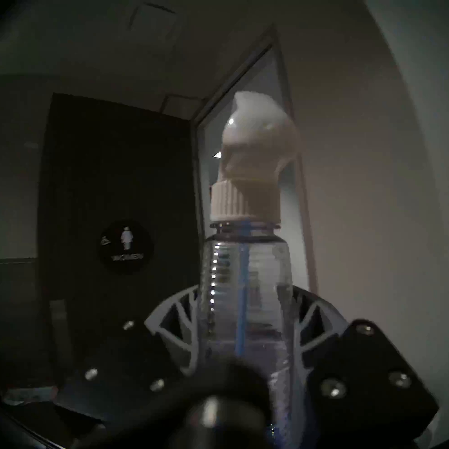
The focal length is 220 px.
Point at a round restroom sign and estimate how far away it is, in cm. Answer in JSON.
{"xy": [124, 245], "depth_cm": 116.0}
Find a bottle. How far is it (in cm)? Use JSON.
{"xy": [247, 307], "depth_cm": 8.9}
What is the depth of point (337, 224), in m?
0.69
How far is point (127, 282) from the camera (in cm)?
113.9
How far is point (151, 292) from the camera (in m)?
1.21
